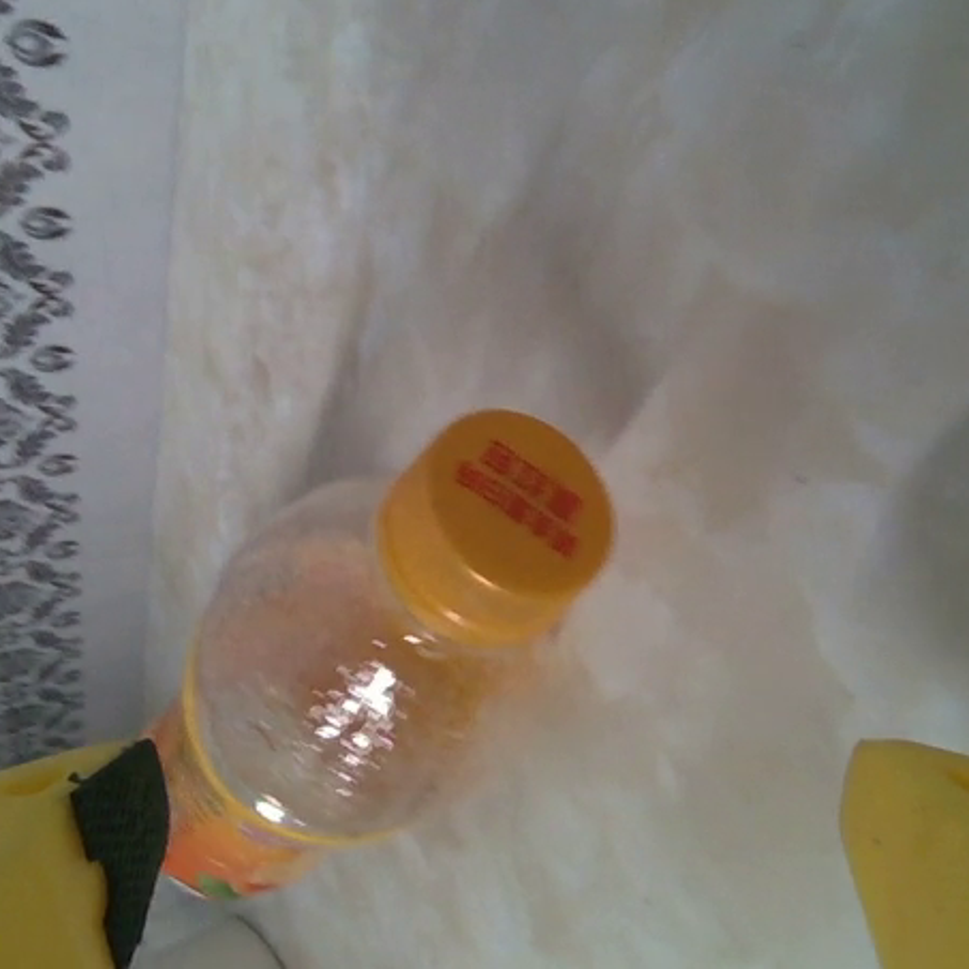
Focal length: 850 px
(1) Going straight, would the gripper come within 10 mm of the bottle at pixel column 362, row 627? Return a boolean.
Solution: false
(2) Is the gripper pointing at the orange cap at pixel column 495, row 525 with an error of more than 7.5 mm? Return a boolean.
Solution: true
